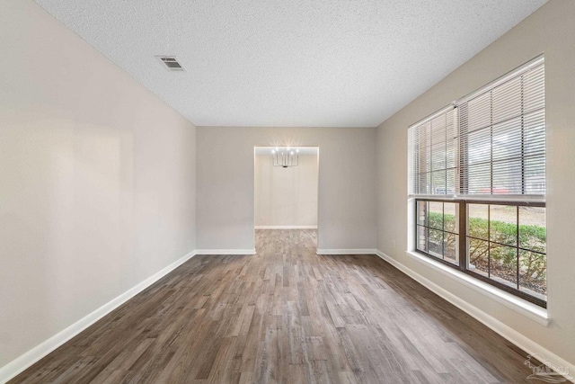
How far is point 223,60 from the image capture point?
2689mm

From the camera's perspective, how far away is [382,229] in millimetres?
5090

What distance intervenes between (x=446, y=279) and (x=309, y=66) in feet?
9.66

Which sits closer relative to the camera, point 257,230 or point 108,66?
point 108,66

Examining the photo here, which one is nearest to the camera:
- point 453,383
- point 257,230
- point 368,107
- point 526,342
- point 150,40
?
point 453,383

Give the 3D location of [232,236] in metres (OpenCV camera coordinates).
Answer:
(-1.18, 0.94, 5.38)

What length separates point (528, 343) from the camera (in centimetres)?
197

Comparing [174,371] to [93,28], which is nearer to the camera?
[174,371]

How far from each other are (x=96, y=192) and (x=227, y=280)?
80.5 inches

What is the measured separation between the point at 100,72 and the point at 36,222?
1592 millimetres

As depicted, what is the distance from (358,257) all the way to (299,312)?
2742 millimetres

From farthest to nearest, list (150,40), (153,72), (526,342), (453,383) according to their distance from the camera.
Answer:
1. (153,72)
2. (150,40)
3. (526,342)
4. (453,383)

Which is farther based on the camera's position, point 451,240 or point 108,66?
point 451,240

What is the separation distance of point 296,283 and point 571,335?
2.61m

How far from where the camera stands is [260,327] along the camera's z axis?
7.79 feet

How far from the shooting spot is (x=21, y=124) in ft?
5.86

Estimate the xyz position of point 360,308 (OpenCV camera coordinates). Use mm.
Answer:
(811, 1283, 2789)

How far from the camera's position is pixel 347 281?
3641mm

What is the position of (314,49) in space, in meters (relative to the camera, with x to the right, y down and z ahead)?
(0.27, -1.40, 2.47)

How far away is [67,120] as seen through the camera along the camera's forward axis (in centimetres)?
218

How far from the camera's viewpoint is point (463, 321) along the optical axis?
246 centimetres

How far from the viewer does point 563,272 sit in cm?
175

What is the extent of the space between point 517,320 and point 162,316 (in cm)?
326
